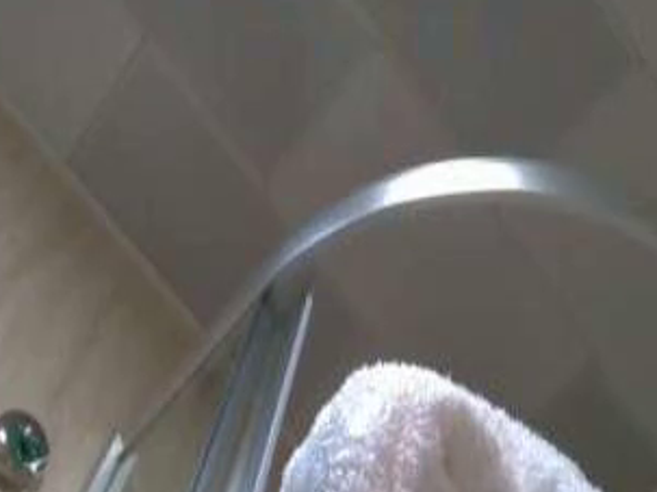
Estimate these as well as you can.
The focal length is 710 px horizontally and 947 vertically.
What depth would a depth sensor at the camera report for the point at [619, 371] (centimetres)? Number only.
133

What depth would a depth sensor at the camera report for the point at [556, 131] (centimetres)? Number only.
122

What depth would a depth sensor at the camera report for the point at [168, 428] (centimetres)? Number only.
109

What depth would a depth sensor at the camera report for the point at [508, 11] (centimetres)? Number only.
116

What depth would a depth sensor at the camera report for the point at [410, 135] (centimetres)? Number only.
126

